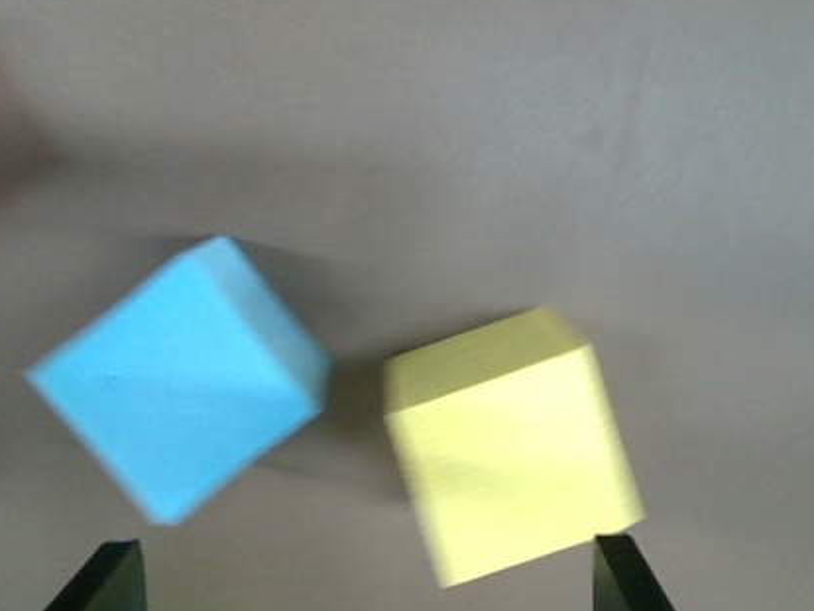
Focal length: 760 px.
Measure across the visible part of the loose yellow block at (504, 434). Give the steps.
Actual size ≈ 8.0 cm
Endpoints: (470, 331), (545, 554)
Size in pixels = √((545 − 470)² + (554 − 331)²) = 235 px
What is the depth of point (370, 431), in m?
0.291
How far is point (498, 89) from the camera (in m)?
0.273
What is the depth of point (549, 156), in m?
0.278
